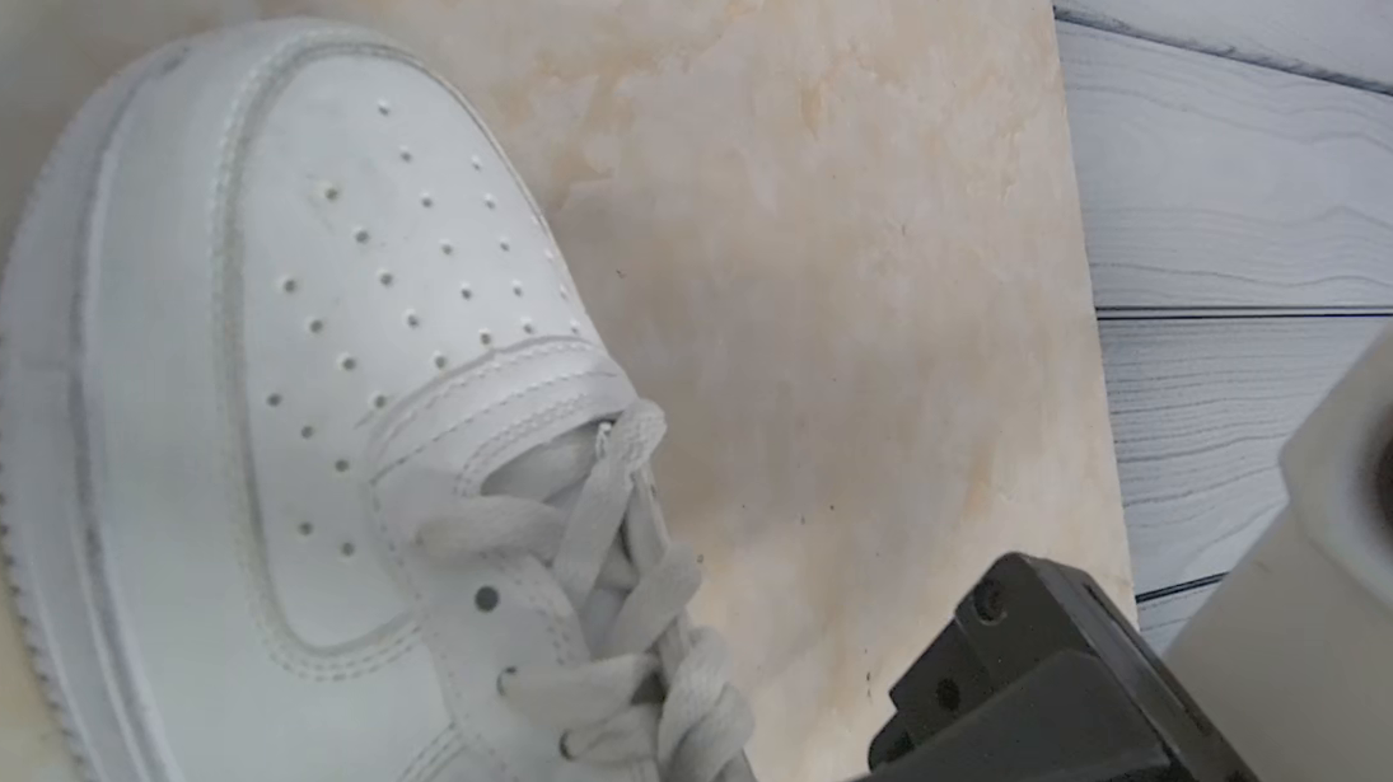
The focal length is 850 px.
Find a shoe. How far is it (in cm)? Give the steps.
Pixel: (406, 713)
Opposite edges: (46, 682), (653, 489)
Size in the image = √((653 - 46)² + (682 - 489)²) = 637 px
Real size ≈ 10.0 cm
Depth = focal length × real size / size in the image = 850 × 10.0 / 637 = 13.3 cm
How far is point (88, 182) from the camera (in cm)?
13.2
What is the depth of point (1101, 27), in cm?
62.1
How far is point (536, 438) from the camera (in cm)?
14.5
